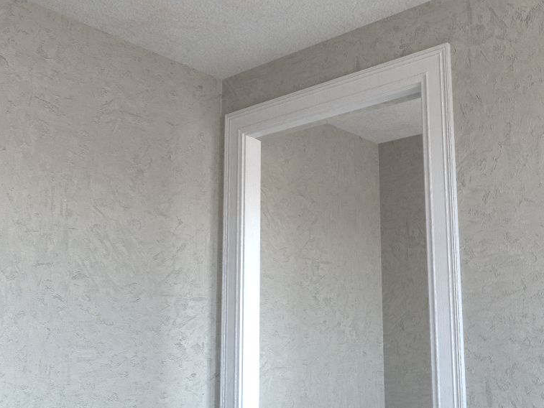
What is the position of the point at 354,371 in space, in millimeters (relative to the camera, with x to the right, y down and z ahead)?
(804, 1626, 6128)

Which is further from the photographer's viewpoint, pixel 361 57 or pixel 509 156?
pixel 361 57

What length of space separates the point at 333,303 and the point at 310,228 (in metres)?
0.76

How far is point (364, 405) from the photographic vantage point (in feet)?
20.3

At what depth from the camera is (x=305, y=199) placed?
19.4 ft

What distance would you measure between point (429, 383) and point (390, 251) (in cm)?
139

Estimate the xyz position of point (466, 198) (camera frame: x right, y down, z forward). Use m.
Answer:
(1.12, -0.03, 3.66)

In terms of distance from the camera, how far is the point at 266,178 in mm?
5542

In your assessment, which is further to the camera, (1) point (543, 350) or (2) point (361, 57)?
(2) point (361, 57)

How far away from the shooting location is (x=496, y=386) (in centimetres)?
337

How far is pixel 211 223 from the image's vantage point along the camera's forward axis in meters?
4.99

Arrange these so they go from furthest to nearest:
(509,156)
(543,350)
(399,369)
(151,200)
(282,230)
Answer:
(399,369) > (282,230) > (151,200) > (509,156) > (543,350)

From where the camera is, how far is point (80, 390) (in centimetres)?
396

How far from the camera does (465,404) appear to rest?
3.46m

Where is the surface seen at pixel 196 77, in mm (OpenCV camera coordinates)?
(-597, -1002, 5087)

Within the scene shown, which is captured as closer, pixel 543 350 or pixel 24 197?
pixel 543 350

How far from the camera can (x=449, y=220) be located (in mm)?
3685

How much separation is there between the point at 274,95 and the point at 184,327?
73.5 inches

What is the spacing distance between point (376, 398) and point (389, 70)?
3.59 meters

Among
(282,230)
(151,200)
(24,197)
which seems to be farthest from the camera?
(282,230)

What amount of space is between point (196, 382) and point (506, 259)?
242cm

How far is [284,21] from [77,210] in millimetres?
1855

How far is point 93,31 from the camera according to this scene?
4419 mm
